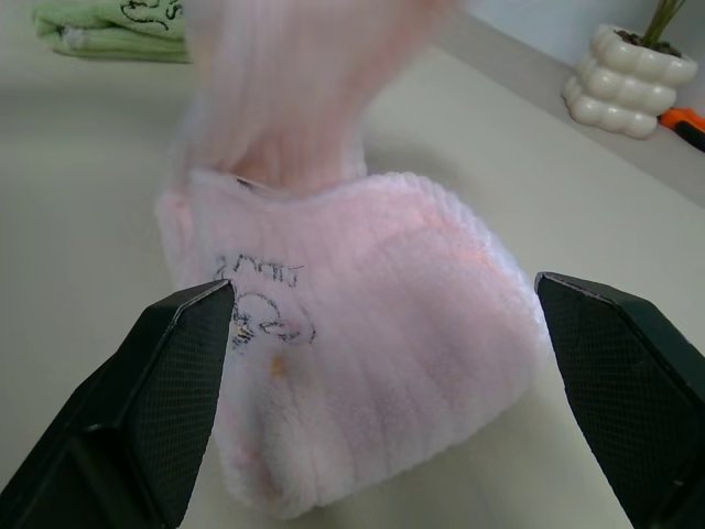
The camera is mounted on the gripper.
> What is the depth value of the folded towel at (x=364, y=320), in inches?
It's about 5.6 inches away.
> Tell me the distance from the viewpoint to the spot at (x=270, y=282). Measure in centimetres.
Roughly 14.9 centimetres.
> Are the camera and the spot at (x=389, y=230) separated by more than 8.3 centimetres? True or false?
true
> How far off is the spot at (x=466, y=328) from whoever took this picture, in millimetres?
The depth is 139 millimetres.
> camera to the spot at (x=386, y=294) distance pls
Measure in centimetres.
The depth is 15.3 centimetres.
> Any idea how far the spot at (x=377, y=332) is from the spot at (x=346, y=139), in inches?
Around 4.4 inches.
